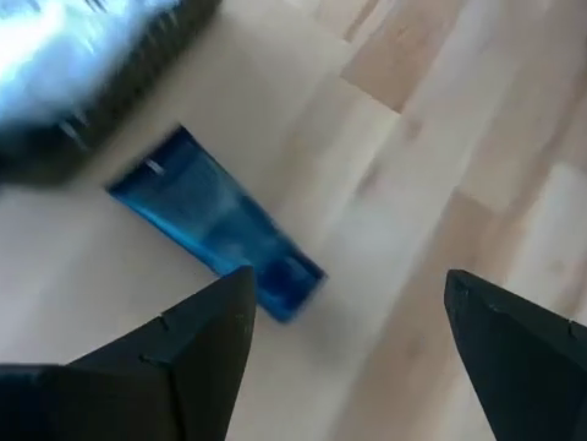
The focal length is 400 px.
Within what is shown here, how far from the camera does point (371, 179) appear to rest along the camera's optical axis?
0.664ft

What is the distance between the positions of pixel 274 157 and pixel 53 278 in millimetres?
114

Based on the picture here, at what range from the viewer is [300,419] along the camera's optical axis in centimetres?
17.5

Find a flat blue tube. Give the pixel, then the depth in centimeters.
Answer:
(215,239), 17.0 centimeters

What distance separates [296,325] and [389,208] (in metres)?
0.074

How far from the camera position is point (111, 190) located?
0.188 metres

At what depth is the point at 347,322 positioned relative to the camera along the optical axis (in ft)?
0.609

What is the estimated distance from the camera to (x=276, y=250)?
0.169m

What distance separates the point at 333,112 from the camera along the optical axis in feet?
0.685

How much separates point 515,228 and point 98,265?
0.207 metres

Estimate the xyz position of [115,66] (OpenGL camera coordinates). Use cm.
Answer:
(-6.0, 5.2, -13.8)

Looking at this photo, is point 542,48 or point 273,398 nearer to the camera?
point 273,398

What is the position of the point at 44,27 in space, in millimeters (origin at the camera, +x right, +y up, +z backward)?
(-76, 59, -125)

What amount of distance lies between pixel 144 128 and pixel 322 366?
0.142 metres

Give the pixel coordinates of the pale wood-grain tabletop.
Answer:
(509, 184)

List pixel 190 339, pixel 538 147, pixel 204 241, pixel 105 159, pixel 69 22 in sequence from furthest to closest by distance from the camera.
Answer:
1. pixel 538 147
2. pixel 105 159
3. pixel 204 241
4. pixel 69 22
5. pixel 190 339

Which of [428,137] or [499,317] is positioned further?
[428,137]

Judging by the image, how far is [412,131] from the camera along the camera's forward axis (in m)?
0.210

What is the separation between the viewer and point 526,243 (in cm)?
20.2
